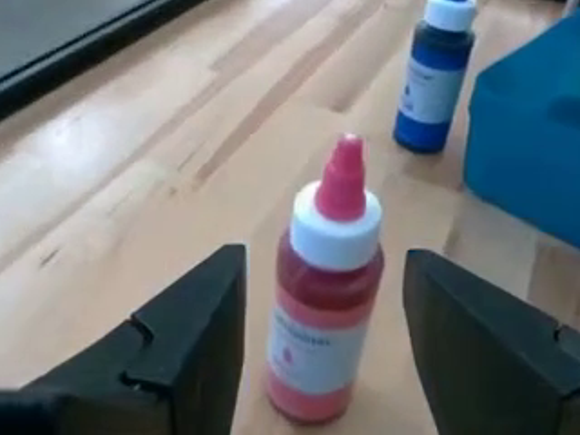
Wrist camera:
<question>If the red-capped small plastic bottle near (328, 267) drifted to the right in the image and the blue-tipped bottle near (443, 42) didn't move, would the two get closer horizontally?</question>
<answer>yes</answer>
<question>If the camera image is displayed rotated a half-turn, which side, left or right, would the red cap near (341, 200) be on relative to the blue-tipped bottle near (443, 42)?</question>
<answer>right</answer>
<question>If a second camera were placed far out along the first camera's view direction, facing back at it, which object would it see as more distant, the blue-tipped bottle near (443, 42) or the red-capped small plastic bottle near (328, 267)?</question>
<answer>the red-capped small plastic bottle</answer>
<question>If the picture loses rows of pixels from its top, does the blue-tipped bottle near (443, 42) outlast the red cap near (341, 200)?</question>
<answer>no</answer>
